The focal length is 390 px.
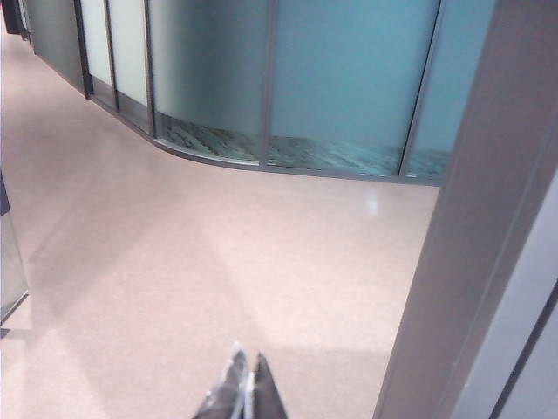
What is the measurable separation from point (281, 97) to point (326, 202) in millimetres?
721

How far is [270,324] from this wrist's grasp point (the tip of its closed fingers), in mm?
1346

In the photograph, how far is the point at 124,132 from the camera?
307.8cm

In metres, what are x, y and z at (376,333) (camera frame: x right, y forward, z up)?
(0.316, 1.399, -0.435)

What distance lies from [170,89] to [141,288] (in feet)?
5.097

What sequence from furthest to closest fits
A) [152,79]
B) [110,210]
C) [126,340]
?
1. [152,79]
2. [110,210]
3. [126,340]

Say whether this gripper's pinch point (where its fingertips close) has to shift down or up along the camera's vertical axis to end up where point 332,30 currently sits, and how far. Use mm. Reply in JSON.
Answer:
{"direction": "up", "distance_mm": 1067}

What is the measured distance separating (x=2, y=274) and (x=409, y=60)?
2234 mm

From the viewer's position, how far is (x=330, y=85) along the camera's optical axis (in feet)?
7.955

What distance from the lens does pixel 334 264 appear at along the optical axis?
5.754 feet

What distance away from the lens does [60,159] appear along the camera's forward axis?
2511 mm

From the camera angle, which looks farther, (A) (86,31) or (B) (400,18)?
(A) (86,31)

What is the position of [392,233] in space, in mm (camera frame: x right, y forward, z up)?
(553, 2060, -119)

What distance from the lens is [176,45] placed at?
7.939ft

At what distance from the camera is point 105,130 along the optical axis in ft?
10.088

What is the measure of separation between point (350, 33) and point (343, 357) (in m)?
1.797

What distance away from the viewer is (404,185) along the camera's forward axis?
265.9cm

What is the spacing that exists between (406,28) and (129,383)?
220.6cm

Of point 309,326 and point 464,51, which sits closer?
point 309,326

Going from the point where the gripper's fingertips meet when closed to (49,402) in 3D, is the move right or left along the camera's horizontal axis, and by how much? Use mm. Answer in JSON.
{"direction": "left", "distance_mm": 620}

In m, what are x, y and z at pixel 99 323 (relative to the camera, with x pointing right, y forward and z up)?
(-0.617, 1.316, -0.373)

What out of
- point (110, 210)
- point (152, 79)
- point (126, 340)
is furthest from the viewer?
point (152, 79)

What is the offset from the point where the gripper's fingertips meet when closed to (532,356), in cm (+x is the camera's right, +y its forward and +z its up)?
(13.9, 11.5, -3.9)

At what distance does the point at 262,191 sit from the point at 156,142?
99.9cm

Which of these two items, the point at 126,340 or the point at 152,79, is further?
the point at 152,79

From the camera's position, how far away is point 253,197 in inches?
89.89

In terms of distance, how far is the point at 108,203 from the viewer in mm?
2051
